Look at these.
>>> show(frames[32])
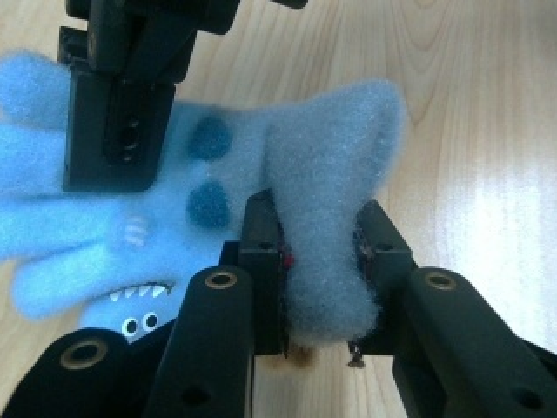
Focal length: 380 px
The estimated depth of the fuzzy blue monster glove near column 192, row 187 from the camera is 4.0 inches.
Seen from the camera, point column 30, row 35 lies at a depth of 10.0 inches.
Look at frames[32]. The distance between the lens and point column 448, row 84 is 7.4 inches.
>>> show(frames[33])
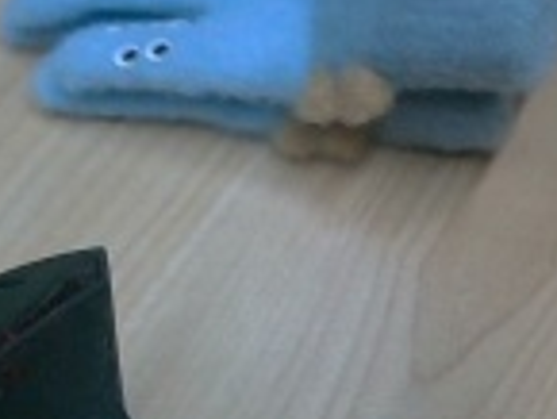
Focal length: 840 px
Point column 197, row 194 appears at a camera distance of 6.9 inches.
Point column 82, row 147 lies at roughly 7.4 inches from the camera.
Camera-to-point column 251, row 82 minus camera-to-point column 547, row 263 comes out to 0.9 inches.
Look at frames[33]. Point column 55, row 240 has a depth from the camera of 6.8 inches.
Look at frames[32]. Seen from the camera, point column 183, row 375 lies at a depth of 1.9 inches.
